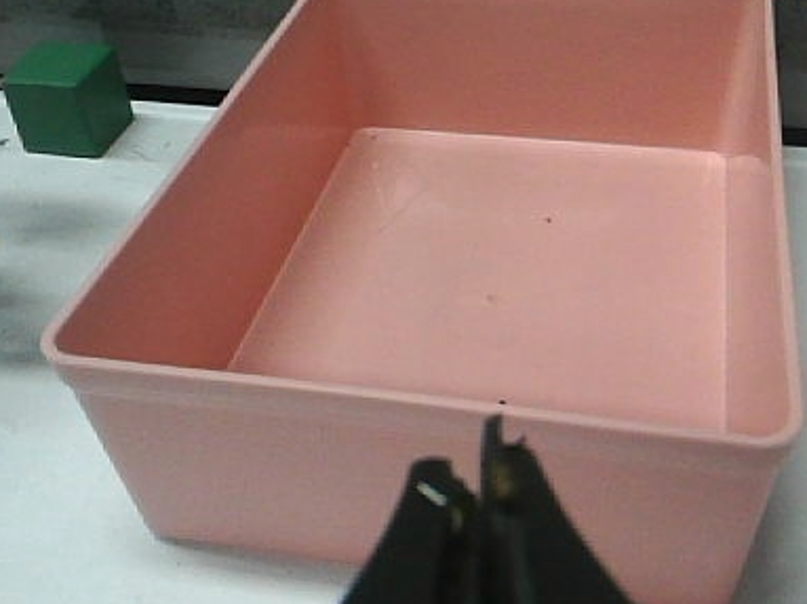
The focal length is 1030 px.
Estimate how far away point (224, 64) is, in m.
0.648
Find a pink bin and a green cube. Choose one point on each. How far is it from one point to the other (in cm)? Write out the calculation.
Pink bin: pixel (479, 192), depth ≈ 56.9 cm
Green cube: pixel (68, 97), depth ≈ 59.3 cm
Gap in the image plane ≈ 24.0 cm
Depth gap = 59.3 - 56.9 = 2.4 cm
Straight-line distance = sqrt(gap in the image plane^2 + depth gap^2) = sqrt(24.0^2 + 2.4^2) = 24.1 cm
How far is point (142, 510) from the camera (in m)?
0.386
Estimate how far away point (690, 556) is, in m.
0.337
